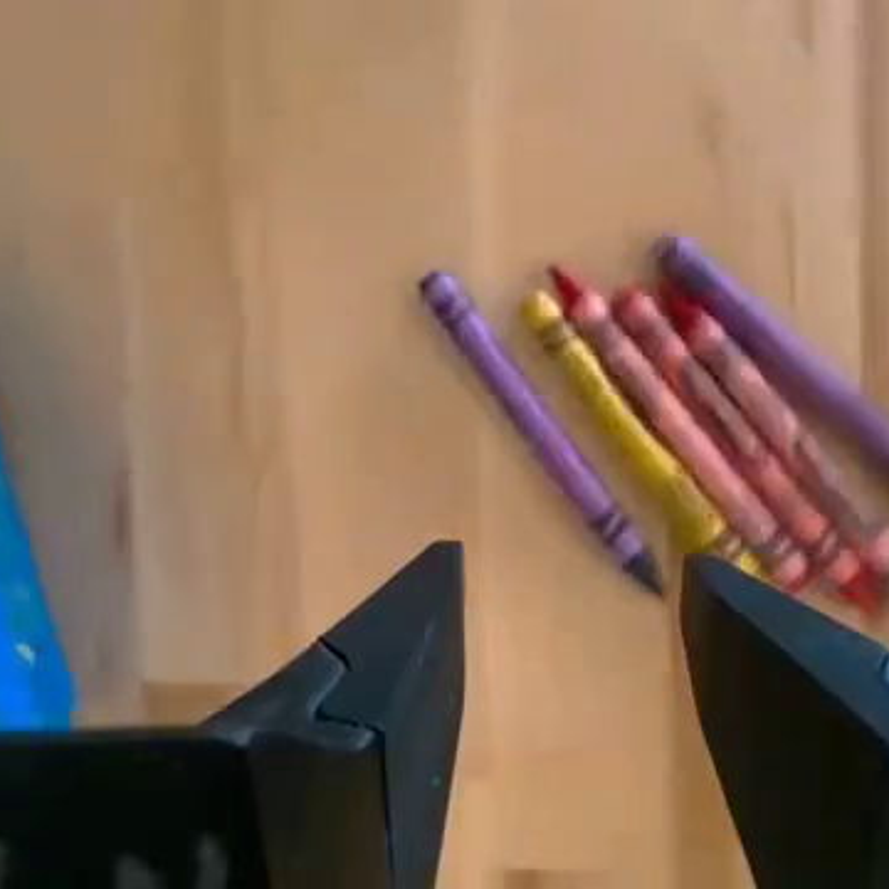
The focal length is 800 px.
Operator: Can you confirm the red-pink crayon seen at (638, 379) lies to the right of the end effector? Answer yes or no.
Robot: yes
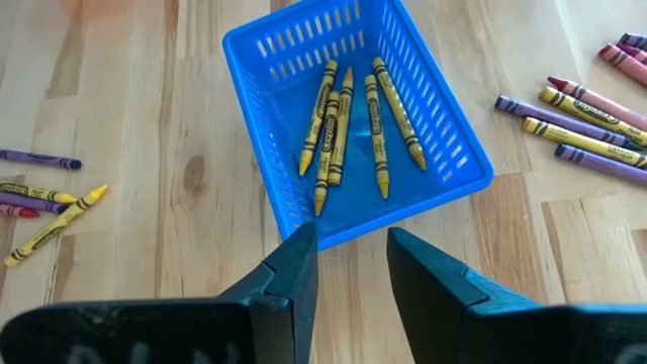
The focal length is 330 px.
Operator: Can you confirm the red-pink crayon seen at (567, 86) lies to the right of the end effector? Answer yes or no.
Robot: yes
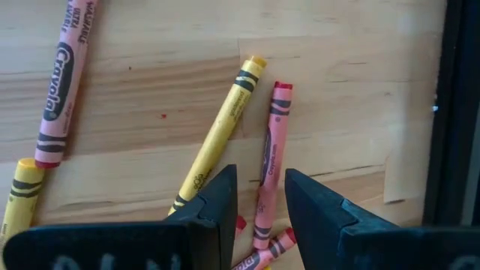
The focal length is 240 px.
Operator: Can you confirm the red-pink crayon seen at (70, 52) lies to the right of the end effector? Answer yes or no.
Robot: no
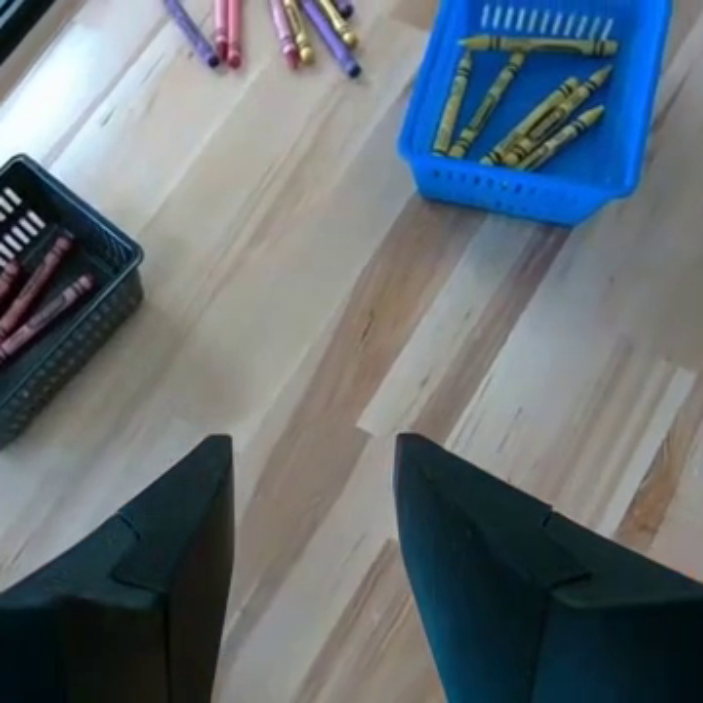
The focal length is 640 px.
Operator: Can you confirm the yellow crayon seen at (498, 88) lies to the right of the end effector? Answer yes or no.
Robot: yes
